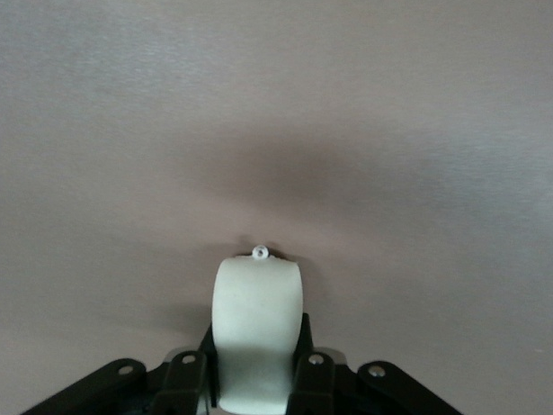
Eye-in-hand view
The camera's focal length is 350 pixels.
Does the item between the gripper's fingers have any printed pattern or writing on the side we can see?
No, the side in view looks plain, with no pattern or writing.

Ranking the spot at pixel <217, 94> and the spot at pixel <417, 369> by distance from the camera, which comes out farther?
The spot at pixel <417, 369> is more distant.

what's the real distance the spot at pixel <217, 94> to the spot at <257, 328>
9.1cm

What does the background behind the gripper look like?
A plain, greyish-beige surface

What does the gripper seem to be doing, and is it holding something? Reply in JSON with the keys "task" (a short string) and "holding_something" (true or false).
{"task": "gripping a small pale object", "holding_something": true}

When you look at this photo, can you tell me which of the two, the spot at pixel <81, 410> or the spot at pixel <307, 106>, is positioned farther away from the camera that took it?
The spot at pixel <307, 106>.

